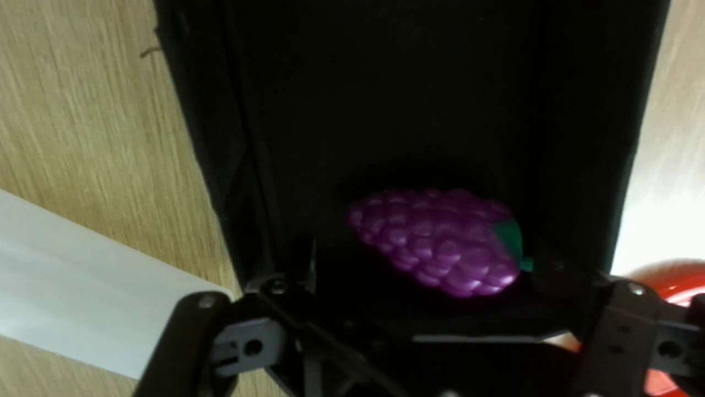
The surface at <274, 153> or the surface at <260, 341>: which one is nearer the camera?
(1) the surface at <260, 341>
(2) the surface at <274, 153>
(1)

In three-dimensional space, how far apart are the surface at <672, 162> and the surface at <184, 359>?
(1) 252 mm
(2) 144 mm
(1)

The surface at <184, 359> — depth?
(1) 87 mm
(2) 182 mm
(1)

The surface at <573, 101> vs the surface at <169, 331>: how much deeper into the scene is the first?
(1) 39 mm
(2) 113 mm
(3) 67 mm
(3)

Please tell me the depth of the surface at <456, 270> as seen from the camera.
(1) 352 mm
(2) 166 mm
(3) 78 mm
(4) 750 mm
(2)

